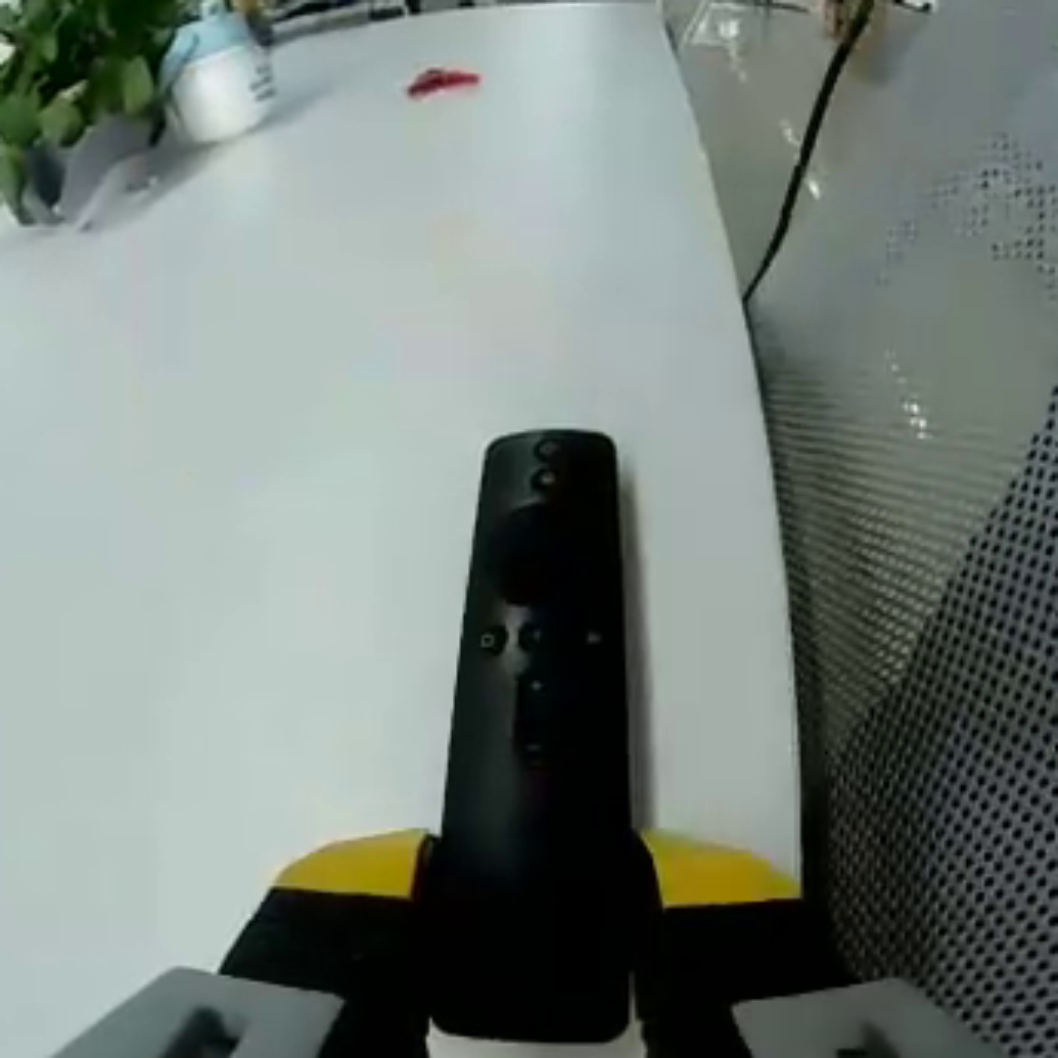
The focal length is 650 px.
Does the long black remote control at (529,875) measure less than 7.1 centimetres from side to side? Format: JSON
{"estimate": true}
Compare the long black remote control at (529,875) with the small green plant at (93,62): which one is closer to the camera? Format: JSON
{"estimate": "long black remote control"}
